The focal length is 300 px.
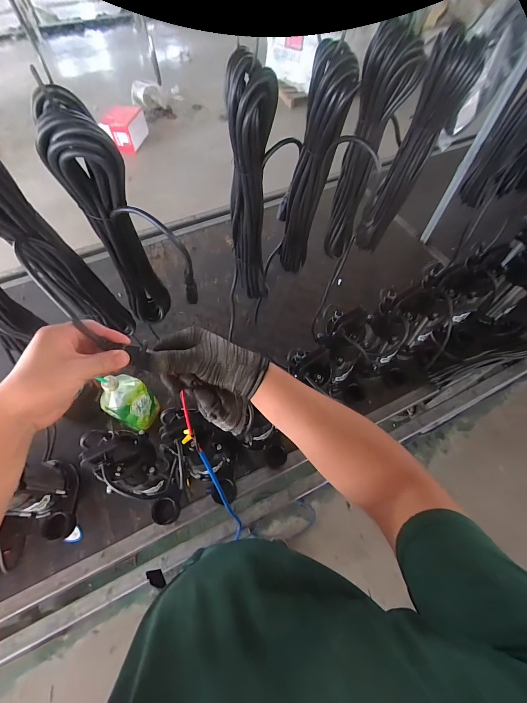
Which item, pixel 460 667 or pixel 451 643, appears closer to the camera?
pixel 460 667

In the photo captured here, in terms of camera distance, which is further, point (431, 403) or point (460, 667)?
point (431, 403)

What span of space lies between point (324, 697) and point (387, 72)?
626 millimetres

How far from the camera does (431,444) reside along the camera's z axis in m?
1.614

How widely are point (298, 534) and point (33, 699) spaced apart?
1151 mm

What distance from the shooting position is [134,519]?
2.298 feet

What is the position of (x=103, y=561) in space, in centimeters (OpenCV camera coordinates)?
(-34.7, 45.6, 65.6)

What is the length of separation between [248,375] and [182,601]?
27.7 centimetres

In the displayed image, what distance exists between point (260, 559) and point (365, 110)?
631 millimetres

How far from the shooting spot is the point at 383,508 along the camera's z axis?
1.171ft

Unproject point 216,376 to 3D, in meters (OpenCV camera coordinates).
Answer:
(-0.061, 0.032, 0.391)

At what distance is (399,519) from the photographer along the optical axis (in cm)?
34.4

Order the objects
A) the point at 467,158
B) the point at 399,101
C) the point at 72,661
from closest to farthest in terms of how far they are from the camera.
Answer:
the point at 399,101
the point at 467,158
the point at 72,661

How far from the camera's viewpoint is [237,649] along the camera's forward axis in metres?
0.273

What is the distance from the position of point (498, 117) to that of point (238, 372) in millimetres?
1015

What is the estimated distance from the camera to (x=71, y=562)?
2.152 feet

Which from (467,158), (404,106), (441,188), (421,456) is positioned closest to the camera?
(404,106)

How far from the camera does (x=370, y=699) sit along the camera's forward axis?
19.2 cm

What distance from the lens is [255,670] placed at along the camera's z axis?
0.244 meters

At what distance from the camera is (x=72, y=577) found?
639mm

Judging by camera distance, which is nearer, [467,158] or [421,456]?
[467,158]

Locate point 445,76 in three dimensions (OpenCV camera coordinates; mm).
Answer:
(256, -386, 424)

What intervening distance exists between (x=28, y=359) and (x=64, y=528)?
1.726 feet
